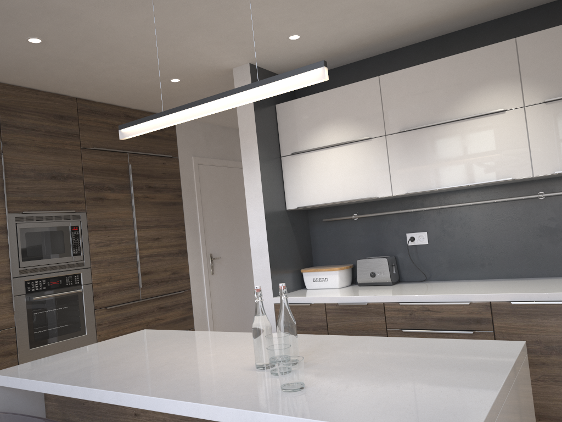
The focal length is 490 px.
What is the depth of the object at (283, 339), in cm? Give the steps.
Endpoints: (280, 284), (304, 388)
Physical span ≈ 32.6 cm
Span in pixels = √((304 − 280)² + (388 − 284)²) = 107 px
Depth = focal length × physical span / span in pixels = 490 × 32.6 / 107 = 149.3 cm
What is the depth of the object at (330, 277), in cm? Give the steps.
Endpoints: (303, 278), (352, 275)
Physical span ≈ 36.7 cm
Span in pixels = √((352 − 303)² + (278 − 275)²) = 49 px
Depth = focal length × physical span / span in pixels = 490 × 36.7 / 49 = 367.0 cm
